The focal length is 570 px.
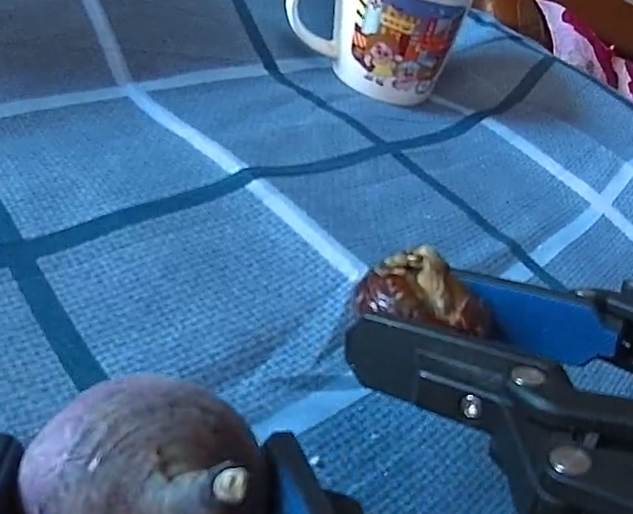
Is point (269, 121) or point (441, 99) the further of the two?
point (441, 99)

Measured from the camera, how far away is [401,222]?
0.844 ft

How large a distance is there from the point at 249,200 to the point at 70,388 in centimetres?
11.5

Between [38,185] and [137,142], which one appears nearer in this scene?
[38,185]

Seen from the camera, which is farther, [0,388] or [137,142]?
[137,142]

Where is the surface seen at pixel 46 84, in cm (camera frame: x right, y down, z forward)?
(-13.8, -9.5, 26.4)

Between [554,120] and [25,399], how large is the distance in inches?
14.50

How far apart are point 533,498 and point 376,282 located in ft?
0.248

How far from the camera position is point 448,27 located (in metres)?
0.333

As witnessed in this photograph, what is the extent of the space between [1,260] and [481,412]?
6.32 inches

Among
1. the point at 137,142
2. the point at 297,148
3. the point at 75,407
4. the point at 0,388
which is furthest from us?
the point at 297,148

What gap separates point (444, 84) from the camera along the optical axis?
399 mm

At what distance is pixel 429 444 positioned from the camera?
0.545ft

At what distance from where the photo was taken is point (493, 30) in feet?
1.381

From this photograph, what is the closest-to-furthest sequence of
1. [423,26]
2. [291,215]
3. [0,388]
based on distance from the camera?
[0,388] → [291,215] → [423,26]

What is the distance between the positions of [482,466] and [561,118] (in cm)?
28.6

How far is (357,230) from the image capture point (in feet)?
0.774

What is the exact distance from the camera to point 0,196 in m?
0.198

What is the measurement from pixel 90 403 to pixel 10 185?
0.150 meters

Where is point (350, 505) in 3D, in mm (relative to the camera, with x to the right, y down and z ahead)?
(8, 43, 93)

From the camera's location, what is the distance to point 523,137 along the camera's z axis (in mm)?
359

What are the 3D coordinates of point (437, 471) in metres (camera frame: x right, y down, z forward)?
(0.040, 0.062, 0.160)

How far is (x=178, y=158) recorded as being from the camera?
9.70 inches
